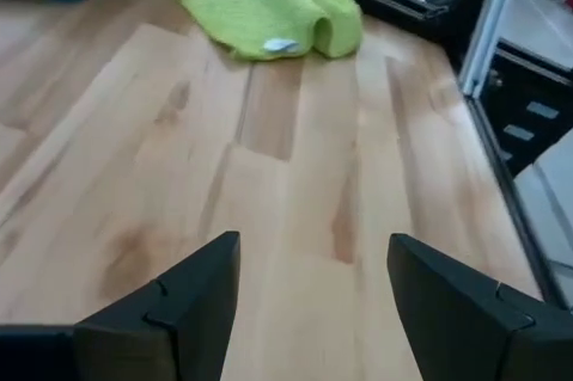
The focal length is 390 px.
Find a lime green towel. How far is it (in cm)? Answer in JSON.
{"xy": [272, 13], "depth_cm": 34.4}
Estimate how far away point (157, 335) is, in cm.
5.5
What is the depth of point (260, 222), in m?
0.216
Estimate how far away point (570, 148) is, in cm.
268.9
